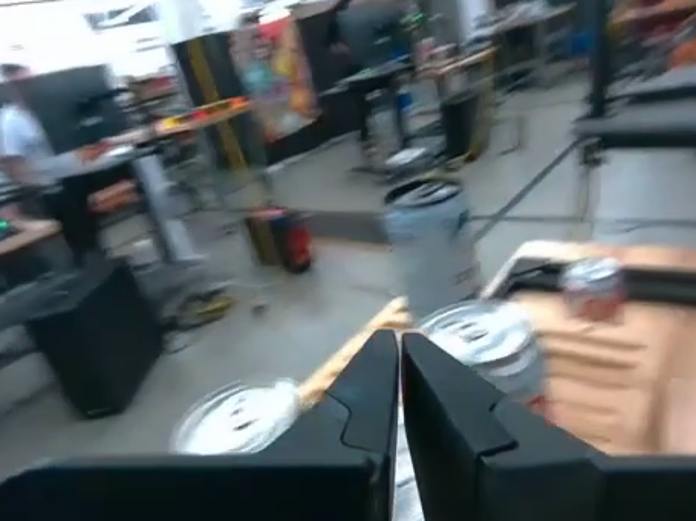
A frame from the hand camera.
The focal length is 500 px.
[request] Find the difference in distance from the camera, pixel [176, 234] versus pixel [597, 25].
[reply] Around 2.526 meters, I think.
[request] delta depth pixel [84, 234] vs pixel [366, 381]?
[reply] My estimate is 2.927 meters.
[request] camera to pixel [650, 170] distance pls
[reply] The camera is 3.301 meters from pixel [650, 170].
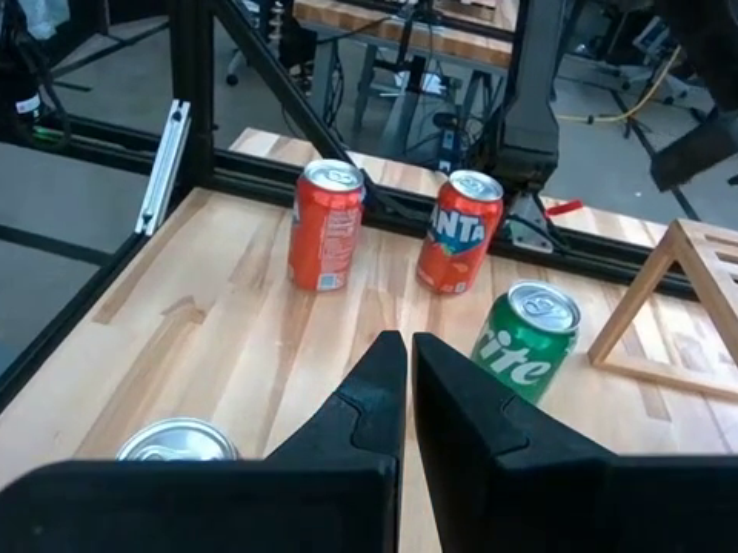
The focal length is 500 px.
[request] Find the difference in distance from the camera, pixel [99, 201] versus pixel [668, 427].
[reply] Around 1.538 meters, I think.
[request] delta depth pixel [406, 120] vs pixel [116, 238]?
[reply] My estimate is 0.861 meters.
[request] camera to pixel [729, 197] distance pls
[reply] The camera is 2.973 meters from pixel [729, 197].
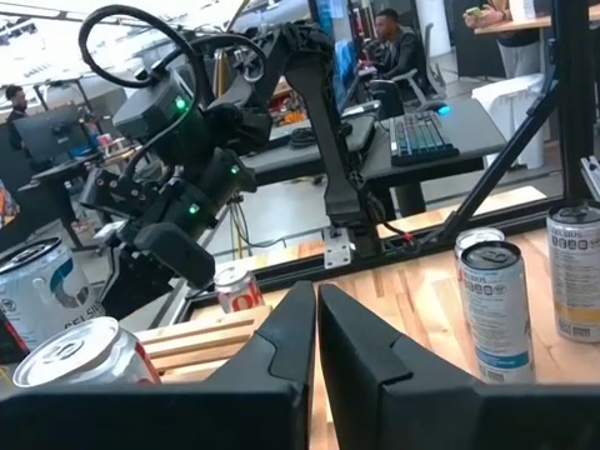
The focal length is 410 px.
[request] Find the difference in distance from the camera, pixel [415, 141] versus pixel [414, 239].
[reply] Around 0.325 meters, I think.
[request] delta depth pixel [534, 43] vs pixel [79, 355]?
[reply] My estimate is 2.809 meters.
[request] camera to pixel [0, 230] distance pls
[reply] The camera is 4.826 meters from pixel [0, 230].
